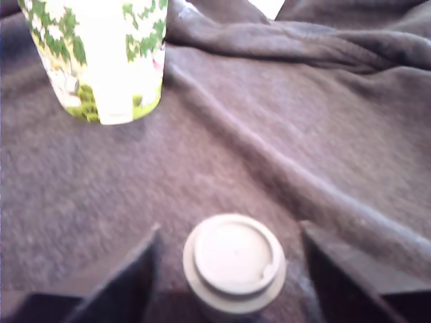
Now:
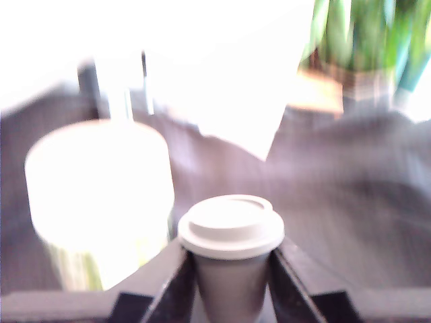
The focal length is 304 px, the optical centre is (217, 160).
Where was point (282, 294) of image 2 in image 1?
on the gripper
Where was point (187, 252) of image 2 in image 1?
on the gripper
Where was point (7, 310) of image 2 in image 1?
on the gripper
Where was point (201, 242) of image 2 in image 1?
moved
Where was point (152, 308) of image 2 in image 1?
on the gripper
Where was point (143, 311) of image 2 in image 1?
on the gripper
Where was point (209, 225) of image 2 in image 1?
moved
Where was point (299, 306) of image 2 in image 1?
on the gripper
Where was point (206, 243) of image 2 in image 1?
moved
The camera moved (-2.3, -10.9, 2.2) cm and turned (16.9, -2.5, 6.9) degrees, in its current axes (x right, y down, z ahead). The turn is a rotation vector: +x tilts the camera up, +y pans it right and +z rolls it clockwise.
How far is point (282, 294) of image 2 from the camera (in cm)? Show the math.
Same point in image 1: it moves with the camera, so can't triangulate
Depth by eye ≈ 9.7 cm
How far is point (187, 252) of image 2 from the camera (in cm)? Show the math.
Same point in image 1: it moves with the camera, so can't triangulate
Depth by eye ≈ 10.3 cm
